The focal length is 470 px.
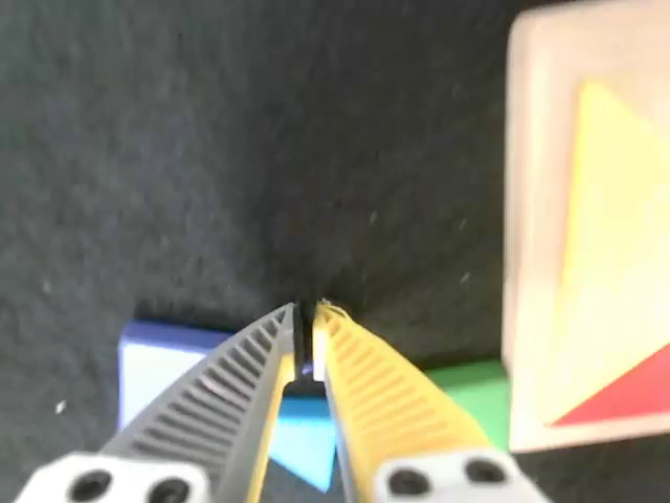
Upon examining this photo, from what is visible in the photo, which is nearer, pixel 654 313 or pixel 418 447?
pixel 418 447

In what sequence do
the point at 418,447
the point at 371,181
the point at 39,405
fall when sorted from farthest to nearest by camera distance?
the point at 39,405 > the point at 371,181 > the point at 418,447

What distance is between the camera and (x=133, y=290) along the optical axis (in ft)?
0.38

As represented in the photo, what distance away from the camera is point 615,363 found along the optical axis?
0.12m

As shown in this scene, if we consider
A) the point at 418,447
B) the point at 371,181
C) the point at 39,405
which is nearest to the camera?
the point at 418,447

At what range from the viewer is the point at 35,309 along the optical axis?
0.12 m

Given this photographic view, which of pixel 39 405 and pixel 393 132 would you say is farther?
pixel 39 405

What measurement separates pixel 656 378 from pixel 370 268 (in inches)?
3.19

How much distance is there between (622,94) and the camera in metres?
0.09

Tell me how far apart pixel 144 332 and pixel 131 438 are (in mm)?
39

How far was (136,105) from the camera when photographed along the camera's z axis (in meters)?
0.09

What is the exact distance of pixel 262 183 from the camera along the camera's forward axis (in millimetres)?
101

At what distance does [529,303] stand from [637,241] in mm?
26

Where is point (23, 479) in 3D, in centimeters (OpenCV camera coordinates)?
(-9.9, 7.7, 15.7)

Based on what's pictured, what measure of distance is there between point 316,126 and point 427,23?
27 mm

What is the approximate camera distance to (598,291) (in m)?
0.11

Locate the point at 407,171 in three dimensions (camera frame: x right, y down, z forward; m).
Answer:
(0.018, -0.016, 0.099)

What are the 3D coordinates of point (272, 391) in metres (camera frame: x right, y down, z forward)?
(-0.011, 0.030, 0.099)

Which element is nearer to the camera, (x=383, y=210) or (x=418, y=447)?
(x=418, y=447)

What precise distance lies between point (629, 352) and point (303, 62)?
10.5 cm

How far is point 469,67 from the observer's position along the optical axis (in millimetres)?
88

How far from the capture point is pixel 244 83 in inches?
3.52

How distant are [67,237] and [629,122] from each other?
0.12m
